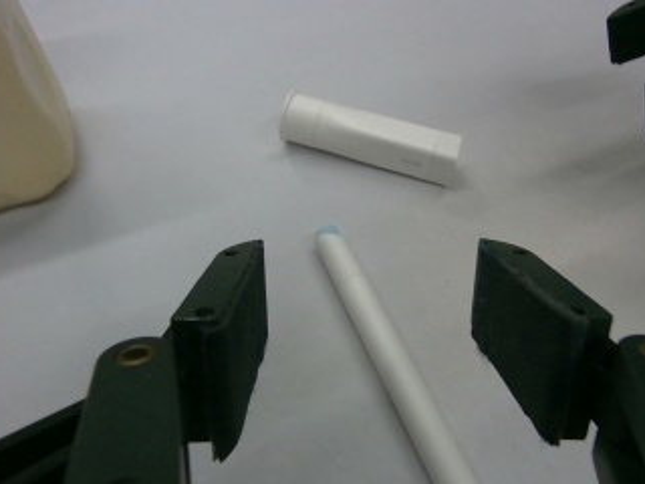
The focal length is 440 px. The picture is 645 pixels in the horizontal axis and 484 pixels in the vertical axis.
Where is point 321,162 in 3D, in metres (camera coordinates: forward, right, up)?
(0.230, 0.000, 0.042)

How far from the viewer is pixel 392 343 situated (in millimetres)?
157

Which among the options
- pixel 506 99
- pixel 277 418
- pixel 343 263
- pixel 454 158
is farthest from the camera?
pixel 506 99

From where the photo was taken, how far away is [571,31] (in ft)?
1.065

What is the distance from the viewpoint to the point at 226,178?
0.220 meters

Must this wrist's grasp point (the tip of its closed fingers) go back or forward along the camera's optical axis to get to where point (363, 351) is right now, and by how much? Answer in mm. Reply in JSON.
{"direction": "forward", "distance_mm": 53}

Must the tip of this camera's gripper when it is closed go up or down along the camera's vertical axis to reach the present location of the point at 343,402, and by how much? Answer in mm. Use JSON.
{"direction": "down", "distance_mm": 49}

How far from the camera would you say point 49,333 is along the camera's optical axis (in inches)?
6.62

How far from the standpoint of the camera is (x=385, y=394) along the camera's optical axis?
0.512ft

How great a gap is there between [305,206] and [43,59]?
140mm

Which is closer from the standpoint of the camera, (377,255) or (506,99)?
(377,255)

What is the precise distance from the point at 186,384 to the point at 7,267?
0.158m

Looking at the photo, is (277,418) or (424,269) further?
(424,269)

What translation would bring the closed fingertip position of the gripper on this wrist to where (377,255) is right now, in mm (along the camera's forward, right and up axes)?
(80, 12, 2)

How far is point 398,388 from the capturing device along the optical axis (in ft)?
0.487

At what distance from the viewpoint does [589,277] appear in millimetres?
188

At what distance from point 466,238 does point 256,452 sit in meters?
0.126

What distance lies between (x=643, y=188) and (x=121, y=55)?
12.57 inches

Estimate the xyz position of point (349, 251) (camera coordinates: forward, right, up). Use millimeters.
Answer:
(182, 12, -4)

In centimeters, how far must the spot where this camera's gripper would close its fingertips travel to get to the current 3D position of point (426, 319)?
7.2

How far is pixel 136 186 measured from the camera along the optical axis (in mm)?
216

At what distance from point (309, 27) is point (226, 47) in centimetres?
6.3

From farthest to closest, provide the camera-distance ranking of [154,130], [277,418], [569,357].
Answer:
1. [154,130]
2. [277,418]
3. [569,357]

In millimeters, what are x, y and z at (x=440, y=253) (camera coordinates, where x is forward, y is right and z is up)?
(195, 53, -5)

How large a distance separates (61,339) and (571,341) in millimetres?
171

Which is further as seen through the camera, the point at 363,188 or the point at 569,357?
the point at 363,188

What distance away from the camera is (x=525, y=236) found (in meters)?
0.201
